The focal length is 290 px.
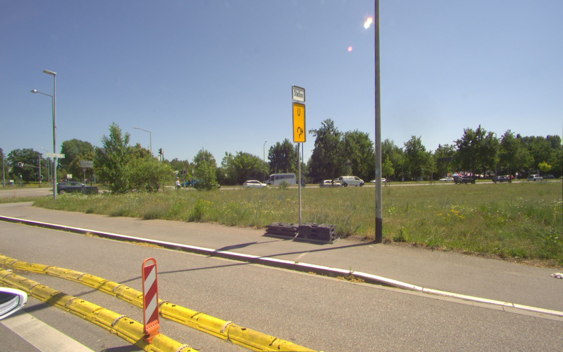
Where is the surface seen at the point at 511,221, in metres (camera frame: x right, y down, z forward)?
(6.76, 1.14, 8.49)

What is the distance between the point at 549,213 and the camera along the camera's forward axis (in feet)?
27.1

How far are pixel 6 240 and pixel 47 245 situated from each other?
1712mm

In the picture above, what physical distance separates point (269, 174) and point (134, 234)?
66760mm

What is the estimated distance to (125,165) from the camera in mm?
24534

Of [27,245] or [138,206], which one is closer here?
[27,245]

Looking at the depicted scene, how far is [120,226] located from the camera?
30.1 ft

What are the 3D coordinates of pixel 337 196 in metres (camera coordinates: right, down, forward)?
(4.65, 1.17, 23.87)

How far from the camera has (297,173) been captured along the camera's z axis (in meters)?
79.8

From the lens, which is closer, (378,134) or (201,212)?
(378,134)

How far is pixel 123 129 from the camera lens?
23.9 m

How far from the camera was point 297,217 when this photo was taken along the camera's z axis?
372 inches

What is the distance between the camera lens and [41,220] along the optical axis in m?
11.0

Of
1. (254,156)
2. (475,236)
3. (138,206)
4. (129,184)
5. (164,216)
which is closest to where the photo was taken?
(475,236)

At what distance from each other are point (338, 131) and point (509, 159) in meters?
36.5

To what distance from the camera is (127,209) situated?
1201cm

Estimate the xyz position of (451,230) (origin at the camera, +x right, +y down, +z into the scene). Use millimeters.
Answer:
(4106, 1144, 6979)

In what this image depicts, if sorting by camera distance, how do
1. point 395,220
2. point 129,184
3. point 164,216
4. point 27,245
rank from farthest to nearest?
1. point 129,184
2. point 164,216
3. point 395,220
4. point 27,245

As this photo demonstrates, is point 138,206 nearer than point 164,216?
No

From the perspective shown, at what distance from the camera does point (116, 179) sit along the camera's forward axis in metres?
24.6

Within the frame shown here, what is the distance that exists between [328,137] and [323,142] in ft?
8.57

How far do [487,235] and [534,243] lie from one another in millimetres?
808

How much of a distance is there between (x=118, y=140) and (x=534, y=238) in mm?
27132
